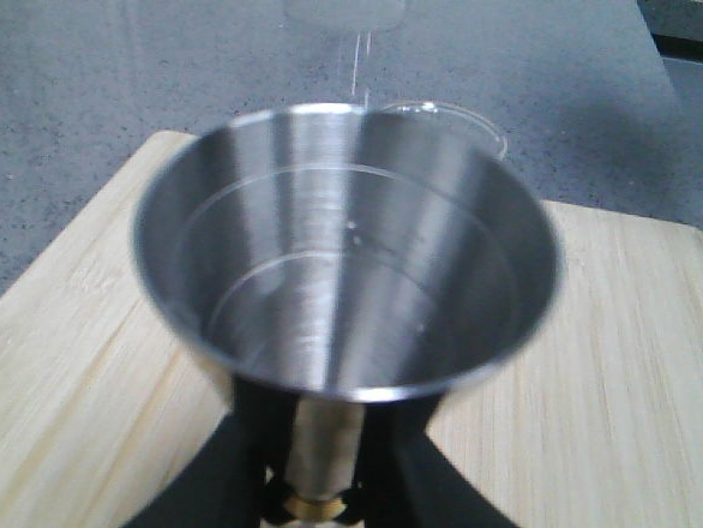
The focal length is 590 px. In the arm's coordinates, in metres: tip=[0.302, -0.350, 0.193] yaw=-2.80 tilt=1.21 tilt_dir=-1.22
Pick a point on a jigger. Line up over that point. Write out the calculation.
Jigger: pixel (349, 264)
Where the gripper would land: (317, 431)
Offset right in the picture ≈ 0.004 m
Offset up in the picture ≈ 0.005 m
Picture right, in the arm's axes = (cos(yaw), sin(yaw)) = (cos(-2.80), sin(-2.80)) = (-0.942, -0.335)
Picture up, in the arm's axes = (-sin(yaw), cos(yaw)) = (0.335, -0.942)
Move = offset right · picture right + offset up · picture up = 0.004 · (-0.942, -0.335) + 0.005 · (0.335, -0.942) = (-0.002, -0.006) m
Target = tip + move = (0.302, -0.350) + (-0.002, -0.006) = (0.300, -0.356) m
Distance to move = √((-0.002)² + (-0.006)²) = 0.006 m
Lined up already (within 0.02 m)? 0.006 < 0.02, so yes
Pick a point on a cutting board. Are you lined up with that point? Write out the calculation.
Cutting board: pixel (72, 405)
Where the gripper would land: (317, 431)
Offset right in the picture ≈ -0.075 m
Offset up in the picture ≈ 0.045 m
Picture right, in the arm's axes = (cos(yaw), sin(yaw)) = (cos(-2.80), sin(-2.80)) = (-0.942, -0.335)
Picture up, in the arm's axes = (-sin(yaw), cos(yaw)) = (0.335, -0.942)
Move = offset right · picture right + offset up · picture up = -0.075 · (-0.942, -0.335) + 0.045 · (0.335, -0.942) = (0.086, -0.017) m
Target = tip + move = (0.302, -0.350) + (0.086, -0.017) = (0.388, -0.367) m
Distance to move = √(0.086² + (-0.017)²) = 0.088 m
Lined up (within 0.02 m)? 0.088 ≥ 0.02, so no
